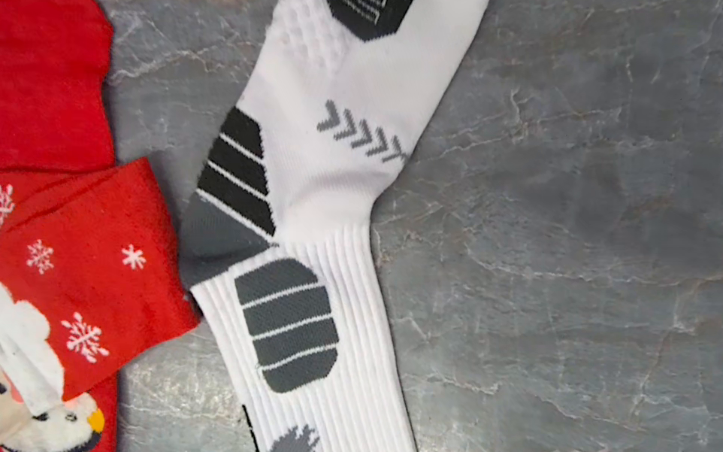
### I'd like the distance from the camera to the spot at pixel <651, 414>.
9.2 in

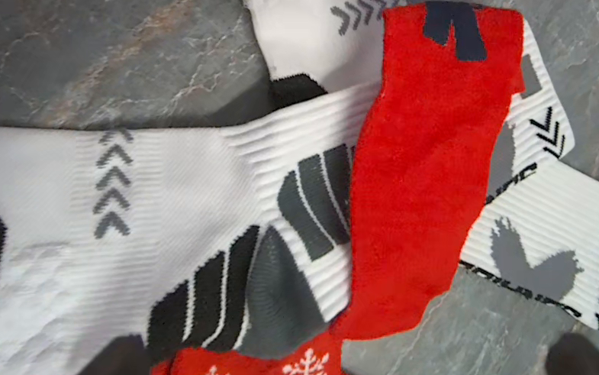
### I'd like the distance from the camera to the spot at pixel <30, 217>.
8.3 in

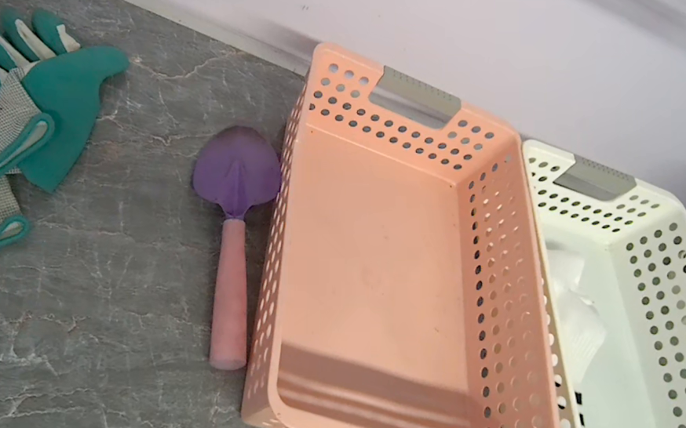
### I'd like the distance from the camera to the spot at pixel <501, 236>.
19.2 in

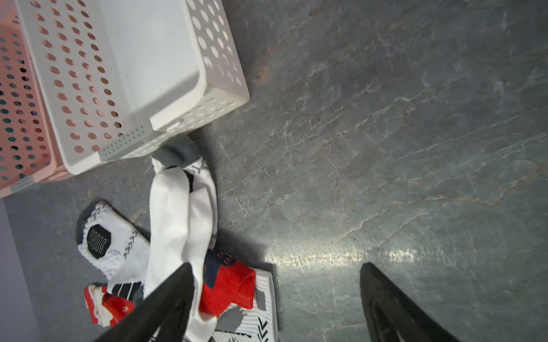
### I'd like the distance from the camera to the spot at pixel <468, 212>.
6.1 in

